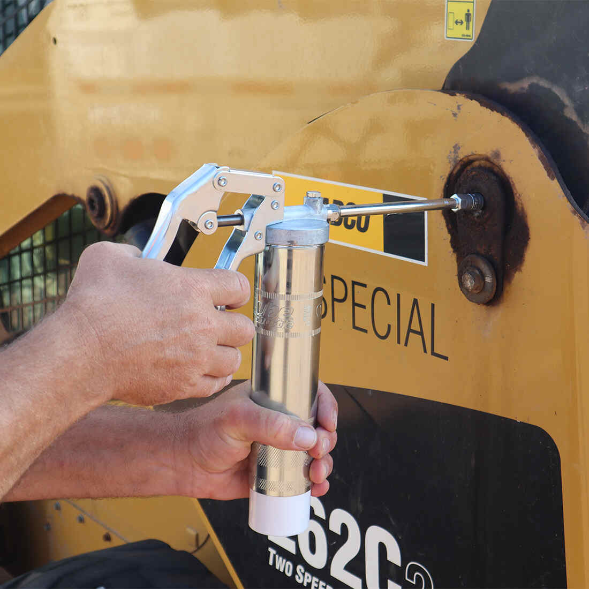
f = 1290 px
Query: How much length does the white plastic cap near 279,513 have?
Result: 5cm, roughly.
Query: How distant is the large hex bolt near 477,279 from the white plastic cap near 279,513?
Result: Close to 28cm.
Query: How broad is the large hex bolt near 477,279?
Result: It's about 5cm across.
Query: I'm about to grab the grease gun near 277,308. How wide is it?
Result: 29cm
Query: i need the depth for the grease gun near 277,308
Result: Maybe 109cm.
